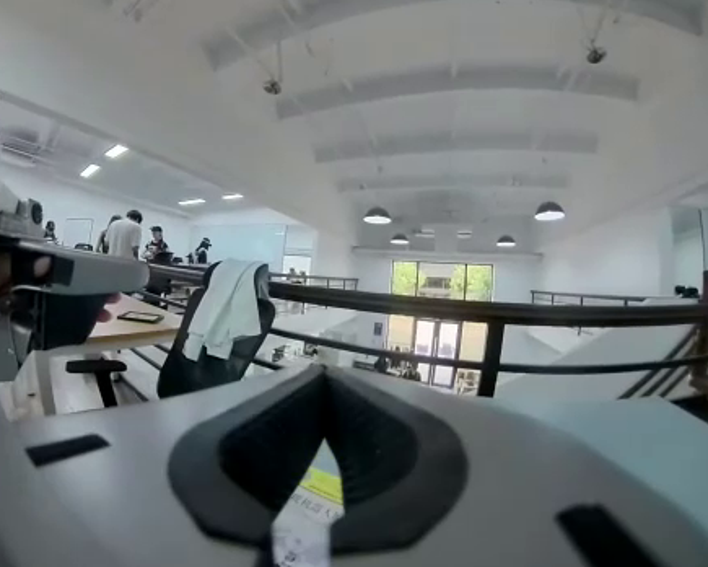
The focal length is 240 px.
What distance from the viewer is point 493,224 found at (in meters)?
5.765

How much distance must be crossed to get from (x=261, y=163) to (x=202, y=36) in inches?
79.03

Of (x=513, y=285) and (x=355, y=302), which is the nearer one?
(x=355, y=302)

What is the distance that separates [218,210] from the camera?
520.2cm

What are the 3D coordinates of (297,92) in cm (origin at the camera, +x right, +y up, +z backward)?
(-81.1, 281.0, -291.6)

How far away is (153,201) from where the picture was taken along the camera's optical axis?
4411 mm

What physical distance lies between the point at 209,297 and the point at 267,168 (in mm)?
3403

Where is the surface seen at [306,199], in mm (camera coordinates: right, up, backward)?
(-959, 1705, -4755)

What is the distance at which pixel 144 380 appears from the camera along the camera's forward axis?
5.134ft

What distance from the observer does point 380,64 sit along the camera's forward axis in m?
2.417

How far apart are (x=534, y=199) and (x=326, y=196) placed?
5.013 m

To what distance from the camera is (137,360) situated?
6.001 ft

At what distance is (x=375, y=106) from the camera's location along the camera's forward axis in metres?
3.259

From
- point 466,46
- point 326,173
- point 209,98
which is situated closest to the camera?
point 466,46

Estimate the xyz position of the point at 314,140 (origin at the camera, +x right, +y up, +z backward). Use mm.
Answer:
(-740, 2771, -4260)

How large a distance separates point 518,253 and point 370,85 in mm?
5200

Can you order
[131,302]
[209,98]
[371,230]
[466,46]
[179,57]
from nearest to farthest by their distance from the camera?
1. [131,302]
2. [179,57]
3. [466,46]
4. [209,98]
5. [371,230]

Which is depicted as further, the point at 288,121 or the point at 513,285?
the point at 513,285

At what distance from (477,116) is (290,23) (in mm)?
3094

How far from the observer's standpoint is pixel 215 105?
2.384 metres

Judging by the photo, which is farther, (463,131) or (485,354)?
(463,131)

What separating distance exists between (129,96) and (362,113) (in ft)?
10.707

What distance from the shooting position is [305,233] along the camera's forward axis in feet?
17.280
